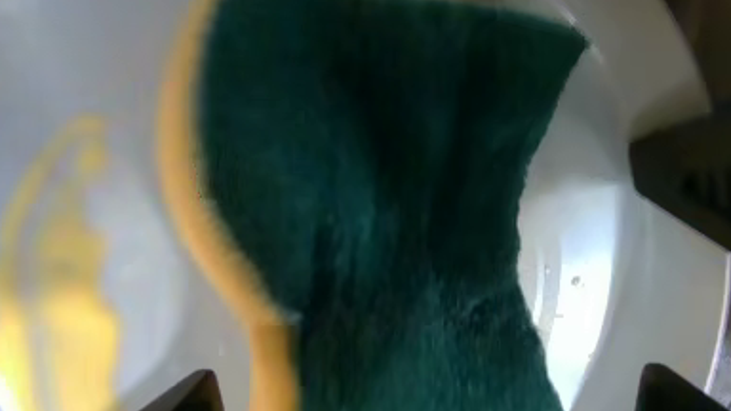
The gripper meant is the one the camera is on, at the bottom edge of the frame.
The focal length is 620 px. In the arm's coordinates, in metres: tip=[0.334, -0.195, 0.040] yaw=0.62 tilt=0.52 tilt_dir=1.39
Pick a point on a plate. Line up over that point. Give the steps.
Plate: at (23, 305)
Where the gripper would land: (405, 375)
Offset right in the image ≈ -0.062 m
Offset up in the image ≈ 0.008 m
Image right, in the arm's axes = (cos(yaw), sin(yaw)) = (cos(0.62), sin(0.62)) = (0.814, 0.581)
Image up, in the arm's axes = (-sin(yaw), cos(yaw)) = (-0.581, 0.814)
Move = offset right * image right + offset up * image up = -0.062 * (0.814, 0.581) + 0.008 * (-0.581, 0.814) = (-0.055, -0.030) m
Target = tip + move = (0.334, -0.195) + (-0.055, -0.030) = (0.279, -0.225) m
Distance to move = sqrt((-0.055)^2 + (-0.030)^2) = 0.063 m
Lined up already (within 0.02 m)? 0.063 >= 0.02, so no
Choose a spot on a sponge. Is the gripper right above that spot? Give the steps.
Sponge: at (358, 96)
Where the gripper would land: (405, 375)
Offset right in the image ≈ -0.008 m
Offset up in the image ≈ 0.047 m
Image right, in the arm's axes = (cos(yaw), sin(yaw)) = (cos(0.62), sin(0.62)) = (0.814, 0.581)
Image up, in the arm's axes = (-sin(yaw), cos(yaw)) = (-0.581, 0.814)
Move = offset right * image right + offset up * image up = -0.008 * (0.814, 0.581) + 0.047 * (-0.581, 0.814) = (-0.034, 0.034) m
Target = tip + move = (0.334, -0.195) + (-0.034, 0.034) = (0.300, -0.161) m
Distance to move = sqrt((-0.034)^2 + 0.034^2) = 0.048 m
Lined up (within 0.02 m)? 0.048 >= 0.02, so no
